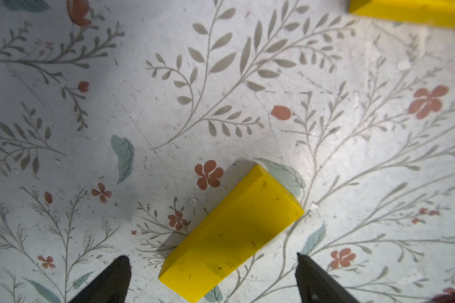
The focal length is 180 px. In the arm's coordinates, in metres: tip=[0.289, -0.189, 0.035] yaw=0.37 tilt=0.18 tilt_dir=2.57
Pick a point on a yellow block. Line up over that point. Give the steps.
Yellow block: pixel (259, 207)
Spot straight below the gripper: (212, 255)
Offset right in the image ≈ 0.023 m
Offset up in the image ≈ 0.031 m
Image right, in the arm's axes = (cos(yaw), sin(yaw)) = (cos(0.37), sin(0.37)) = (0.932, 0.362)
Image up, in the arm's axes = (-sin(yaw), cos(yaw)) = (-0.362, 0.932)
Move = offset right · image right + offset up · image up = 0.023 · (0.932, 0.362) + 0.031 · (-0.362, 0.932) = (0.010, 0.037) m
Target = tip + move = (0.289, -0.189) + (0.010, 0.037) = (0.299, -0.152) m
Length of the move = √(0.010² + 0.037²) = 0.038 m
Lined up already (within 0.02 m)? 0.038 ≥ 0.02, so no
